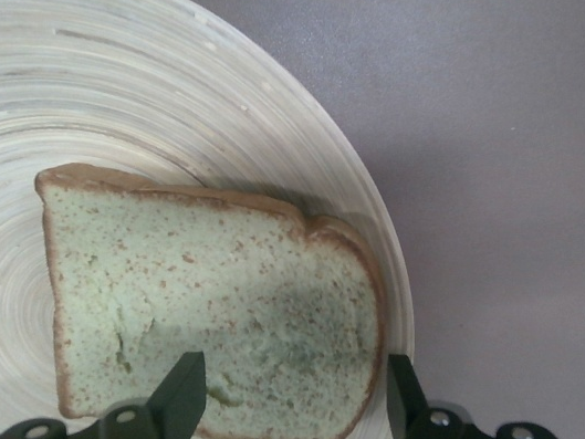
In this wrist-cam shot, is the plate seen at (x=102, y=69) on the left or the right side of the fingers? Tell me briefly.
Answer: Left.
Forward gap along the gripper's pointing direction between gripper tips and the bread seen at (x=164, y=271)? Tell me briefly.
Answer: 0.011 m from the fingertips.
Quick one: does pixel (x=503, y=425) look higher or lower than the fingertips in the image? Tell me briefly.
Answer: In the image, pixel (x=503, y=425) appears lower than the fingertips.
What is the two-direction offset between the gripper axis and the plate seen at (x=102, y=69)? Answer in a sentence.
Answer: Go 0.075 m to the left and 0.116 m up.
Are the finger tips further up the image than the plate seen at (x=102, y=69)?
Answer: No.
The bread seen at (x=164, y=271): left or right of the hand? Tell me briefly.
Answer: Left, I think.
